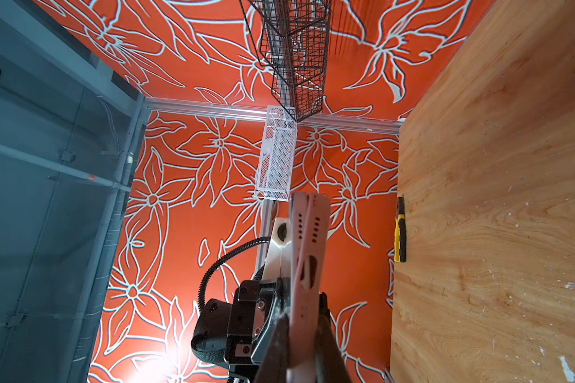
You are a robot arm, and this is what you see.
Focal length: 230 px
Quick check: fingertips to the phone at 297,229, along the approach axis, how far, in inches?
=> 0.6 inches
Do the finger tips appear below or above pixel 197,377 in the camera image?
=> above
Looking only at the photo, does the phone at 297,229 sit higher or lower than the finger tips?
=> higher
